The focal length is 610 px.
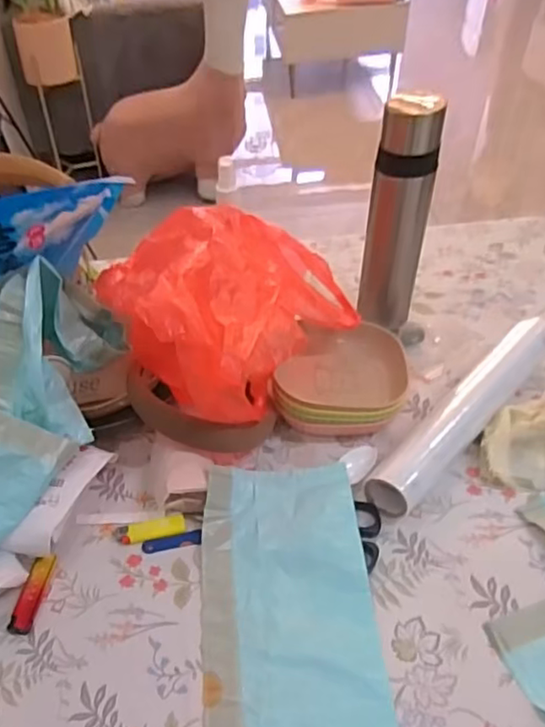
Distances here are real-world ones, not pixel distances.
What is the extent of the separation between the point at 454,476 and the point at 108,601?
1.175ft

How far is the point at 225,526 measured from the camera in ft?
1.80

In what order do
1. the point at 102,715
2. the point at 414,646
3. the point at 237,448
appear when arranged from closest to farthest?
1. the point at 102,715
2. the point at 414,646
3. the point at 237,448

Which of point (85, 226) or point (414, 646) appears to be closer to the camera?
point (414, 646)

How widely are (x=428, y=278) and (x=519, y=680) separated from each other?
56.5 cm

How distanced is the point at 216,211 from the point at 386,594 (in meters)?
0.43

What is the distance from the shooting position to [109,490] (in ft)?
1.97

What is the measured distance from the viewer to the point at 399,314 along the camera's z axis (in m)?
0.80

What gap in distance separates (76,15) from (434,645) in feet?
8.79

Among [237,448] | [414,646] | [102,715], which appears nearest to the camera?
[102,715]

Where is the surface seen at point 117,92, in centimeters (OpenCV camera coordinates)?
(-63.9, -101.8, 271.5)

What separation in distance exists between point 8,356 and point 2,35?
2.44m

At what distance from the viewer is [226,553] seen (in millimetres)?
531

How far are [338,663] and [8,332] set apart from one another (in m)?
0.41

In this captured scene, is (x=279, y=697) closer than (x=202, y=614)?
Yes

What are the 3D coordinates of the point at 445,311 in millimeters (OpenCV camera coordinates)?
(213, -50, 834)

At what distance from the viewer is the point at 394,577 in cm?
52.1

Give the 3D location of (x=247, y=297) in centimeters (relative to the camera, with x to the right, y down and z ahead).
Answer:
(-2.6, -5.1, 58.2)

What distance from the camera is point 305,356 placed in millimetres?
701

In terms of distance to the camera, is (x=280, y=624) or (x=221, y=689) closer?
(x=221, y=689)

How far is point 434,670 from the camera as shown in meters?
0.45

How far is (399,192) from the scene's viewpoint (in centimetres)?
72.9

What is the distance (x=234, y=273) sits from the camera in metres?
0.58
